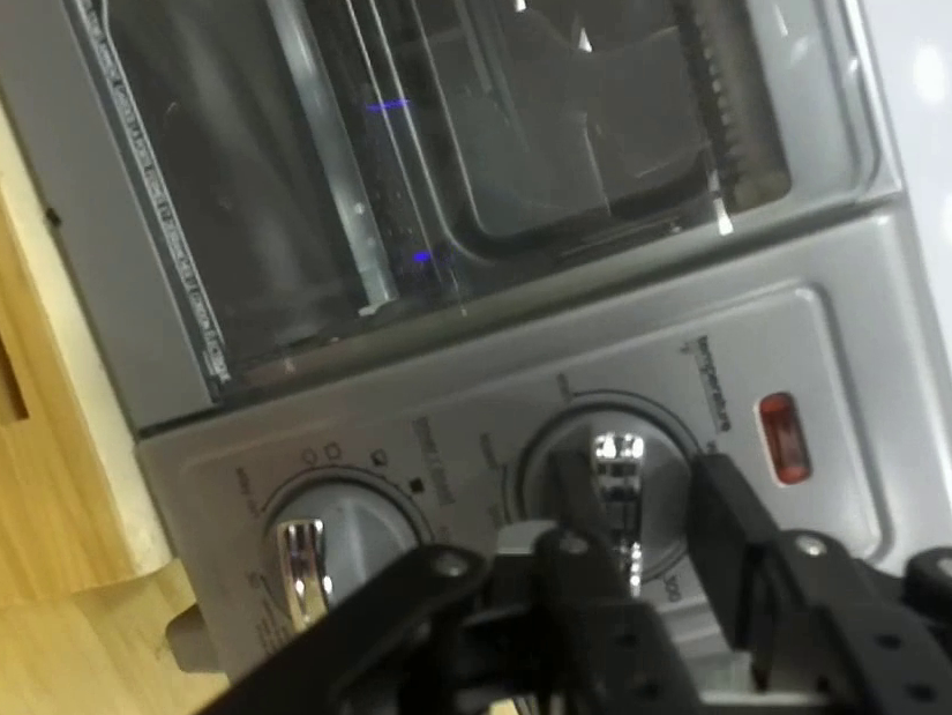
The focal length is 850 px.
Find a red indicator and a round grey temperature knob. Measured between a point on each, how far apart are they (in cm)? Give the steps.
Red indicator: at (774, 409), depth ≈ 17.4 cm
Round grey temperature knob: at (343, 530), depth ≈ 17.6 cm
Difference across the image ≈ 9.3 cm
Depth difference = 17.6 − 17.4 = 0.2 cm
Straight-line distance = √(difference across the image² + depth difference²) = √(9.3² + 0.2²) = 9.3 cm
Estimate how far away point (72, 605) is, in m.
0.246
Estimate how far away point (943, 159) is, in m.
0.575
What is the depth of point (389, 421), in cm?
17.9
